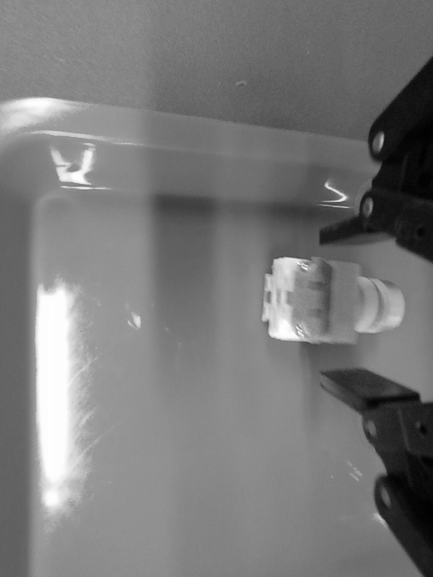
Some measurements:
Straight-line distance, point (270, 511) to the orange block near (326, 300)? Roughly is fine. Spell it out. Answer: eleven centimetres
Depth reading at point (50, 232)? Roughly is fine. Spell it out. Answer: fifteen centimetres
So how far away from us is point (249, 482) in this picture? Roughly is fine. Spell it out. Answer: seventeen centimetres
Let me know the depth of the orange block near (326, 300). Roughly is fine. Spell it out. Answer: fifteen centimetres
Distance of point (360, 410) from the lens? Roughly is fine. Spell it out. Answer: twelve centimetres
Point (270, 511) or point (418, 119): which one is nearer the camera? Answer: point (418, 119)
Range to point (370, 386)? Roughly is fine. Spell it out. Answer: fourteen centimetres
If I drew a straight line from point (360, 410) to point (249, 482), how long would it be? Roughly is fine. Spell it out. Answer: eight centimetres
